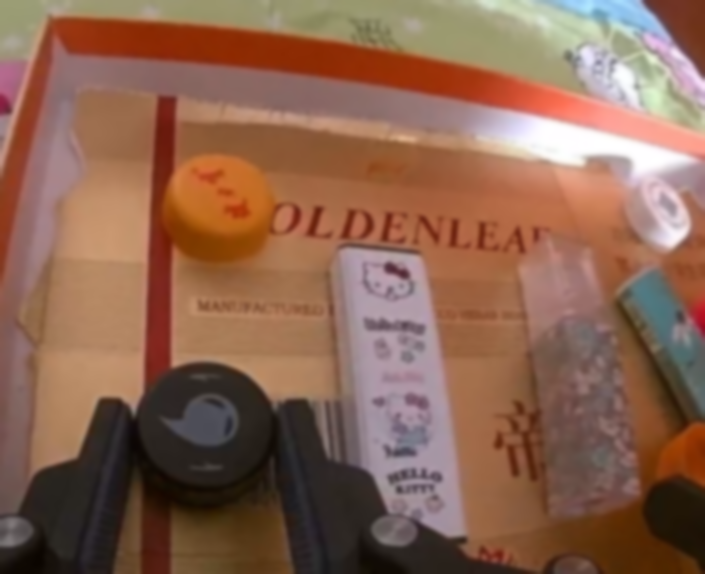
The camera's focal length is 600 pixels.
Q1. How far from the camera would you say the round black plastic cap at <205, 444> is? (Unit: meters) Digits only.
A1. 0.115

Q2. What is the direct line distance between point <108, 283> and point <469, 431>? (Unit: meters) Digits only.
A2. 0.102

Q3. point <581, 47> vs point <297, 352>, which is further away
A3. point <581, 47>

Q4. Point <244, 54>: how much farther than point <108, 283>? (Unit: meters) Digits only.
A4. 0.029

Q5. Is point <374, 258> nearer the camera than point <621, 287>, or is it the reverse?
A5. point <374, 258>

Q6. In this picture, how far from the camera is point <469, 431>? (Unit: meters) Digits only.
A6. 0.155

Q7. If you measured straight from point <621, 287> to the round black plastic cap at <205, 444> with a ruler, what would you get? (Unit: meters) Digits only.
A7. 0.154

